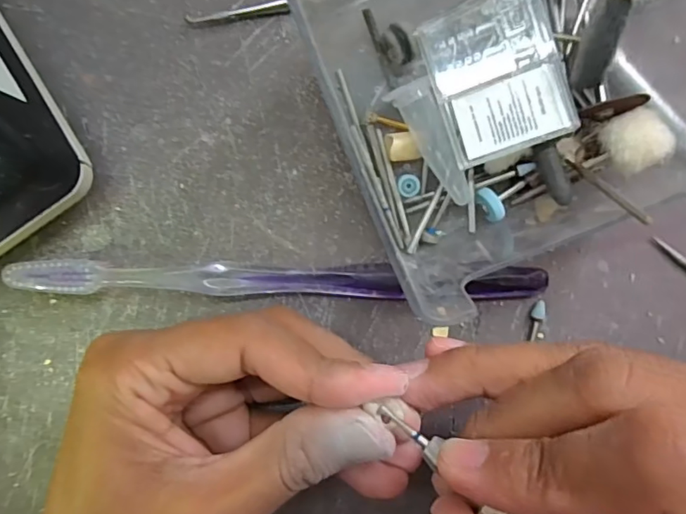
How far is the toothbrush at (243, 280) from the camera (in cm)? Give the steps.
Edge pixels: (2, 273), (548, 283)
Real size parallel to the image plane ≈ 19.4 cm
Size in the image = √((548 - 2)² + (283 - 273)²) = 546 px
Focal length ≈ 530 px
Depth = focal length · real size / size in the image = 530 · 19.4 / 546 = 18.8 cm
